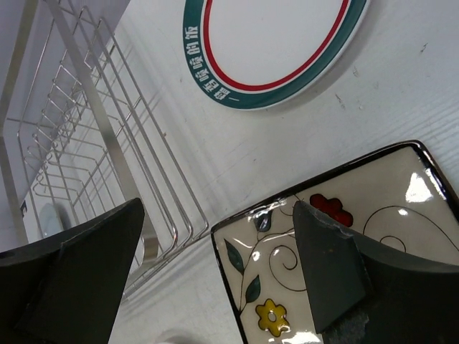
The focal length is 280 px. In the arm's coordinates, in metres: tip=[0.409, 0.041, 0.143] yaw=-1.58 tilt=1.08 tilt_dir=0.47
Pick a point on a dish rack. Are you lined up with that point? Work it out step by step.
Dish rack: pixel (96, 152)
Going straight down, the gripper lands at: (308, 197)
Error right in the image ≈ -0.401 m
Error up in the image ≈ 0.061 m
Image right, in the arm's axes = (cos(yaw), sin(yaw)) = (cos(-1.58), sin(-1.58)) = (-0.009, -1.000)
Image up, in the arm's axes = (-sin(yaw), cos(yaw)) = (1.000, -0.009)
Move = error right × image right + error up × image up = -0.401 × (-0.009, -1.000) + 0.061 × (1.000, -0.009) = (0.065, 0.400) m
Goal = tip + move = (0.409, 0.041) + (0.065, 0.400) = (0.474, 0.441) m
Distance to move = √(0.065² + 0.400²) = 0.405 m
Lined up (within 0.02 m)? 0.405 ≥ 0.02, so no
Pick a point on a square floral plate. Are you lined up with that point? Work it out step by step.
Square floral plate: pixel (391, 193)
Going straight down, the gripper lands at: (308, 197)
Error right in the image ≈ 0.060 m
Error up in the image ≈ 0.006 m
Image right, in the arm's axes = (cos(yaw), sin(yaw)) = (cos(-1.58), sin(-1.58)) = (-0.009, -1.000)
Image up, in the arm's axes = (-sin(yaw), cos(yaw)) = (1.000, -0.009)
Move = error right × image right + error up × image up = 0.060 × (-0.009, -1.000) + 0.006 × (1.000, -0.009) = (0.005, -0.060) m
Goal = tip + move = (0.409, 0.041) + (0.005, -0.060) = (0.414, -0.019) m
Distance to move = √(0.005² + (-0.060)²) = 0.060 m
Lined up (within 0.02 m)? 0.060 ≥ 0.02, so no
